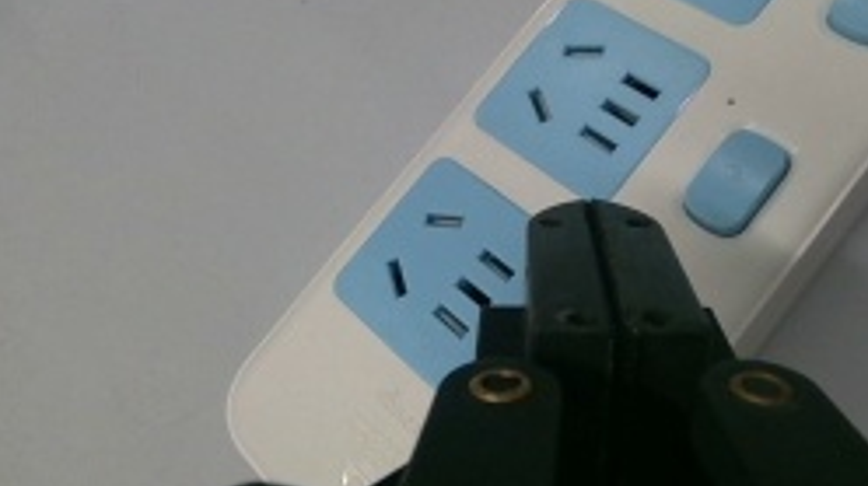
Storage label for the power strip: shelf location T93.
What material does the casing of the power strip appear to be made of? Hard, smooth plastic
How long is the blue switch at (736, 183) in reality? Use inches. Approx. 0.7 inches
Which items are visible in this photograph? A power strip with sockets and switches, a black gripper and a plain grey surface are visible.
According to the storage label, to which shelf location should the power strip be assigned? The power strip should be assigned to shelf location T93.
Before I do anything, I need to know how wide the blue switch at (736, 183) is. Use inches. Approx. 0.5 inches
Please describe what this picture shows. The picture shows a black gripper with closed jaws positioned over a white and blue power strip that lies on a grey surface.
